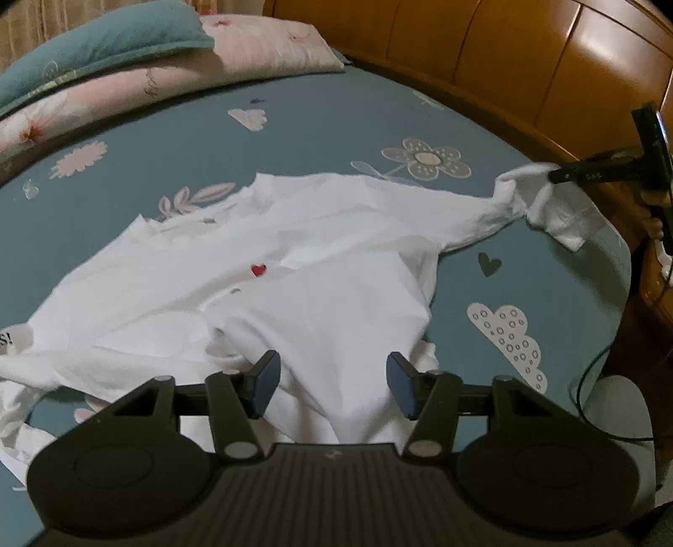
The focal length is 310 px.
Input: How far does the camera sit from the surface at (200, 297)? Reply in plain English.
Output: Looks like 29.6 centimeters.
Input: Quick one: the surface at (227, 161) nearer the lens than the small red heart? (yes/no)
If it isn't there, say "can't see it".
Output: no
Input: Locate a teal bedsheet and estimate the distance from the camera (centimetres). If it isn't there, say "can't see it".
Output: (337, 118), 58.1 centimeters
Input: Find out if the surface at (394, 149) is farther than 20 centimeters from the camera
(yes/no)
Output: yes
Input: Could you estimate how far the wooden headboard at (505, 63) is from the camera? Reply in plain English. If it isn't there, say "can't see it".
Output: Its depth is about 52.7 centimeters.
